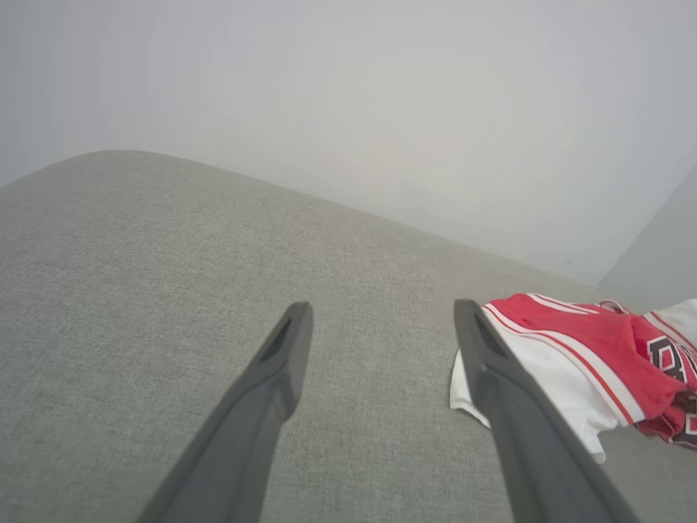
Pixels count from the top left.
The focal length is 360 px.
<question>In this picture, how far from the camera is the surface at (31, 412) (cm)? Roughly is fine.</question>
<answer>19</answer>
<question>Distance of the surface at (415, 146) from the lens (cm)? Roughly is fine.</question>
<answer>61</answer>
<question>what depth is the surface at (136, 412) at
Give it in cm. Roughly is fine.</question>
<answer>20</answer>
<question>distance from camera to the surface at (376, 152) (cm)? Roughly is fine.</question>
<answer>62</answer>
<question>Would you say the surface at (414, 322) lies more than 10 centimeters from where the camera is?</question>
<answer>yes</answer>
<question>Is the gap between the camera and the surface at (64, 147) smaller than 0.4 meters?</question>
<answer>no</answer>
